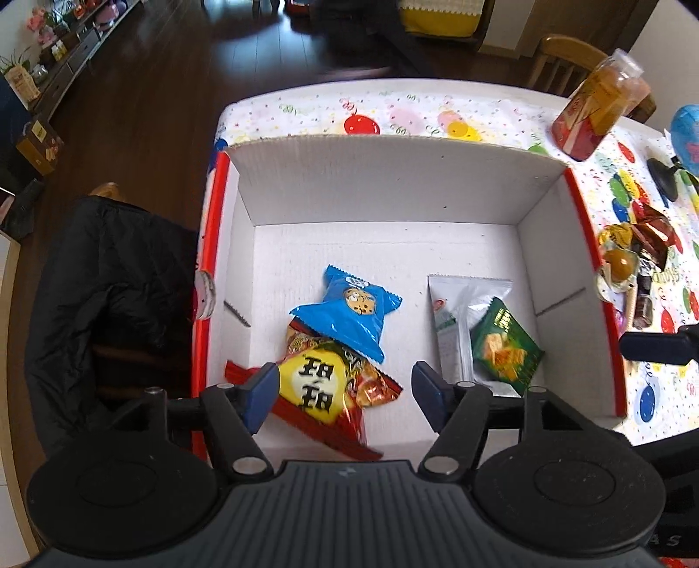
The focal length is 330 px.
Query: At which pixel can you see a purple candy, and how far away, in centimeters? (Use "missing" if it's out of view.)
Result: missing
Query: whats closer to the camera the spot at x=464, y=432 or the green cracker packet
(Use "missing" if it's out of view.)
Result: The spot at x=464, y=432 is nearer.
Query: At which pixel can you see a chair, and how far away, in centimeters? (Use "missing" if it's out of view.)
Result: x=96, y=297, 28.5 centimeters
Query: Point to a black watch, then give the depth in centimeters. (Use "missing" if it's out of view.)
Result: missing
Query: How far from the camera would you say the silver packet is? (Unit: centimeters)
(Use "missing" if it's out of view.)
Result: Close to 24.8 centimeters.
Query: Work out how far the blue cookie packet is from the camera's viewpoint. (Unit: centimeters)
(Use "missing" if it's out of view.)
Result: I'd estimate 22.3 centimeters.
